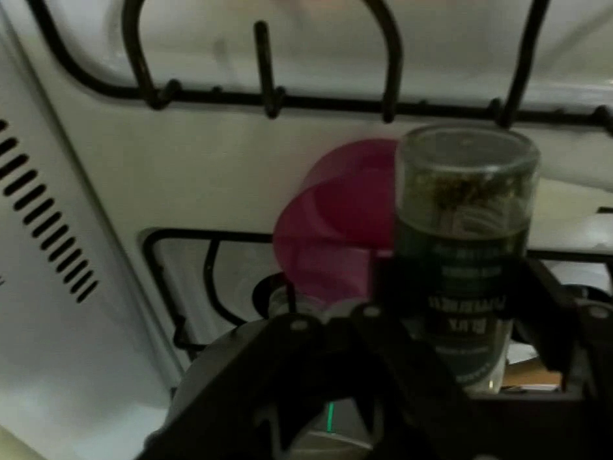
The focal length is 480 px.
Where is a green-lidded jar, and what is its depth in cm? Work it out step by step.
Location: (465, 165)
Edge pixels: (395, 245), (518, 264)
Apparent span = sqrt((518 - 395)^2 + (264 - 245)^2) = 124 px
Actual span: about 3.9 cm
Distance = focal length * actual span / apparent span = 480 * 3.9 / 124 = 15.1 cm
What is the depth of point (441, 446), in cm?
7.3
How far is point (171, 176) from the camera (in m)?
0.301
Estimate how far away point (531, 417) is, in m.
0.091
